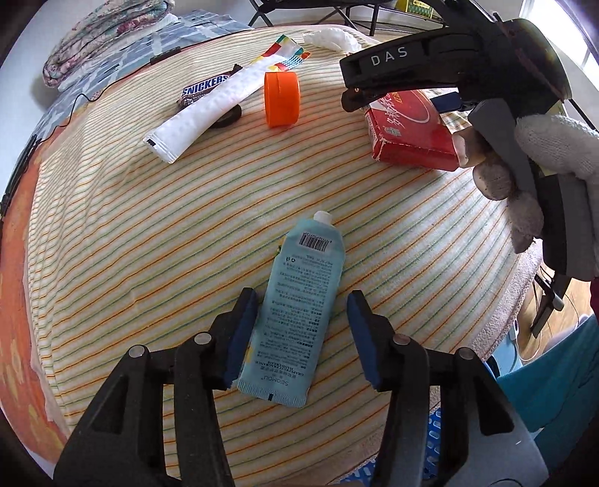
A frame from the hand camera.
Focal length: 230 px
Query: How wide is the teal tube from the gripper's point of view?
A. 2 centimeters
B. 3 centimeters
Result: B
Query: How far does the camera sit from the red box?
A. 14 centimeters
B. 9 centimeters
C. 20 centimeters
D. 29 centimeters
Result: A
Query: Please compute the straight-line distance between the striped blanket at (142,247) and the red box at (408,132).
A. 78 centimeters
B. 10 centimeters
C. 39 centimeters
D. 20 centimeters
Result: D
